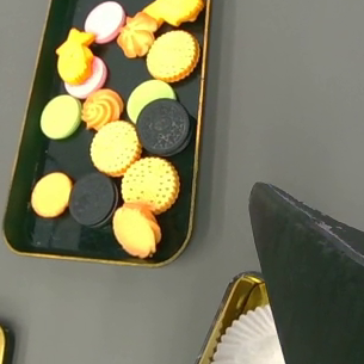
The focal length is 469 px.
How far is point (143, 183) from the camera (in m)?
0.370
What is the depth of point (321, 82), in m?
0.344
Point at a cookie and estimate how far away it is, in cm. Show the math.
Location: (119, 137)
Opposite edges: (95, 167), (134, 128)
Span in pixels = √((134 − 95)² + (167 − 128)²) = 55 px
Physical span ≈ 4.7 cm
Distance from the camera = focal length × physical span ÷ span in pixels = 469 × 4.7 ÷ 55 = 40.1 cm
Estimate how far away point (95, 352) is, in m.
0.356
